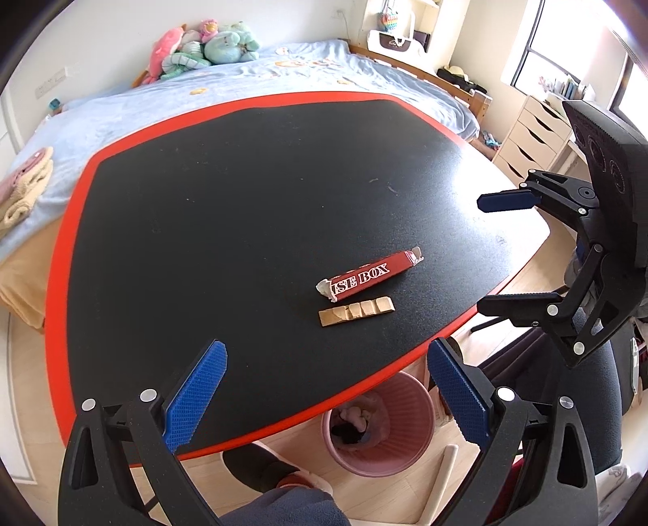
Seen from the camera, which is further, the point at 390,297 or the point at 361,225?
the point at 361,225

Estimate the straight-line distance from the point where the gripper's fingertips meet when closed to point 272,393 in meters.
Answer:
0.060

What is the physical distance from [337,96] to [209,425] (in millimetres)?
590

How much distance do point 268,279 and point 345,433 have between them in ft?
1.610

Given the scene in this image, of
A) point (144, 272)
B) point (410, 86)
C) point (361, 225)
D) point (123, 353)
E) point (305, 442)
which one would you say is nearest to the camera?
point (123, 353)

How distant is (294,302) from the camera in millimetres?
187

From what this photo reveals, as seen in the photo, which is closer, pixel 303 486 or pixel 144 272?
pixel 144 272

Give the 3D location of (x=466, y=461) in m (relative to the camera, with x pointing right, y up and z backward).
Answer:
(0.404, -0.543, -0.483)

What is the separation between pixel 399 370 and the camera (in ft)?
0.557

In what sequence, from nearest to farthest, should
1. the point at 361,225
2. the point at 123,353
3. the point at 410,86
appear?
the point at 123,353 → the point at 361,225 → the point at 410,86

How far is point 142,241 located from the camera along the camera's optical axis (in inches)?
7.70

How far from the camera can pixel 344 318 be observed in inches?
7.09

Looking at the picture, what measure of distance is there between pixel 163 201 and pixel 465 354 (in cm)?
82.6

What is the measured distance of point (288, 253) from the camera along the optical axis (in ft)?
0.688

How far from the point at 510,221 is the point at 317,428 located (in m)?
0.593

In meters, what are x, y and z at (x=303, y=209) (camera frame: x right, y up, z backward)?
(-0.023, 0.063, -0.239)

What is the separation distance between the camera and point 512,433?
0.045m

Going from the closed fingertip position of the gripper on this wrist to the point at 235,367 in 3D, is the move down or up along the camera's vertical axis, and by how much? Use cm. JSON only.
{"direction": "down", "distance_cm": 2.9}

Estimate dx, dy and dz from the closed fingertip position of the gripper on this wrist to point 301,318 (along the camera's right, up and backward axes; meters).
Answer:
(-0.019, 0.002, -0.050)

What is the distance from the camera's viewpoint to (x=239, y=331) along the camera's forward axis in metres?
0.169

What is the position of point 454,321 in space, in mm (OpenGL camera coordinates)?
(111, -41, -195)

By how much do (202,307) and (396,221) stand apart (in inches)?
7.91

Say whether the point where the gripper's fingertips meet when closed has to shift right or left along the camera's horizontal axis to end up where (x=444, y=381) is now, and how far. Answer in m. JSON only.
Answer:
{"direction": "right", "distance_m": 0.048}

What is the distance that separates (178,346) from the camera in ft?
0.507

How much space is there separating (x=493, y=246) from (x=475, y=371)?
0.241 meters

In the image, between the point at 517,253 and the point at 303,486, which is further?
the point at 303,486

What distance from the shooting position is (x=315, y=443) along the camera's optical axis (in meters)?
0.505
